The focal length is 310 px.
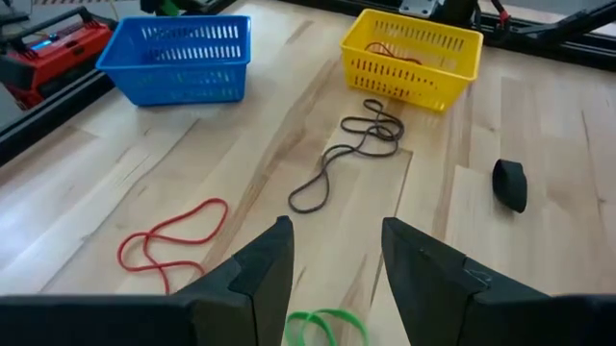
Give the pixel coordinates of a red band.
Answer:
(172,239)

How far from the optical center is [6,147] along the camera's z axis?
0.961 ft

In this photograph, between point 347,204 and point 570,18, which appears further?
point 570,18

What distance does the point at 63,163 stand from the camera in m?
0.30

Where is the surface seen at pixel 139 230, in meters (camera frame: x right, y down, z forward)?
(-0.142, 0.045, 0.256)

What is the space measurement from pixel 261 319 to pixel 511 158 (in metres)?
0.35

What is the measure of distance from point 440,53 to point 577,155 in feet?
0.65

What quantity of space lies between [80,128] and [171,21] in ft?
0.54

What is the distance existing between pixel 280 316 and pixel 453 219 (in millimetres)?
234

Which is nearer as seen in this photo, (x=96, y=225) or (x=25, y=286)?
(x=25, y=286)

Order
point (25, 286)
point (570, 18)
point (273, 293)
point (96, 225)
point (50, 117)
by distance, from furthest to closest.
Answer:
point (570, 18), point (50, 117), point (96, 225), point (25, 286), point (273, 293)

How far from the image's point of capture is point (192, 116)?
34.8 cm

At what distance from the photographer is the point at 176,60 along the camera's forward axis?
408 mm

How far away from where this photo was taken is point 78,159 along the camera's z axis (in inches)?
11.88

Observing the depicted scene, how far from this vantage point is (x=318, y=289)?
23.1cm

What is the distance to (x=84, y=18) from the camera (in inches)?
53.70

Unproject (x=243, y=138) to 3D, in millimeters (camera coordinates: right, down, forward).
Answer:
(-70, -39, 329)

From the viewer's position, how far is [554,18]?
0.53 metres
